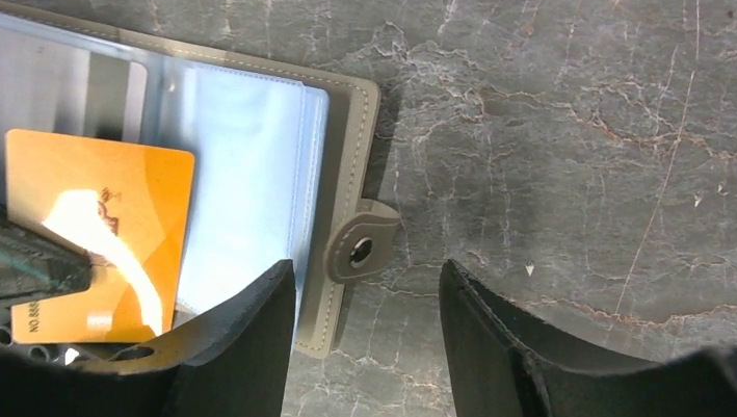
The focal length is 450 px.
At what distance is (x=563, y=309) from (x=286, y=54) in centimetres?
13.4

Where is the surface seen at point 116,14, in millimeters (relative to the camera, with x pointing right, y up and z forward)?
(-94, 73, 169)

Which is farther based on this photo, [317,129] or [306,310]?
[306,310]

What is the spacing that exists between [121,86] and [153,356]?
0.120 m

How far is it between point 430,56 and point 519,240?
0.070 m

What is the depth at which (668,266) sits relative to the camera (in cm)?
14.9

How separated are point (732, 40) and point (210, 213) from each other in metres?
0.180

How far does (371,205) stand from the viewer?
16.4 cm

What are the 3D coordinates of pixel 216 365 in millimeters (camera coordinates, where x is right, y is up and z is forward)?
(-25, -26, 74)

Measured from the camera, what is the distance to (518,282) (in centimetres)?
15.9

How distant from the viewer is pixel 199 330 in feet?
0.289

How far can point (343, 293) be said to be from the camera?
0.172m

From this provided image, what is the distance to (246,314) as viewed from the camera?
97 millimetres

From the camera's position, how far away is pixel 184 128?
16.4cm

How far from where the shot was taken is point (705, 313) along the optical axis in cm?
15.0

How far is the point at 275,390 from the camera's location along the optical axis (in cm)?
11.7

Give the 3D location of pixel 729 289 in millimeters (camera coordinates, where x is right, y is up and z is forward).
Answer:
(121, -27, 147)

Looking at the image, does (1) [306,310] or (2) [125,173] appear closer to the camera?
(2) [125,173]

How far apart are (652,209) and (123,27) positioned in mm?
200

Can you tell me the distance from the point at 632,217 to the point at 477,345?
0.087m
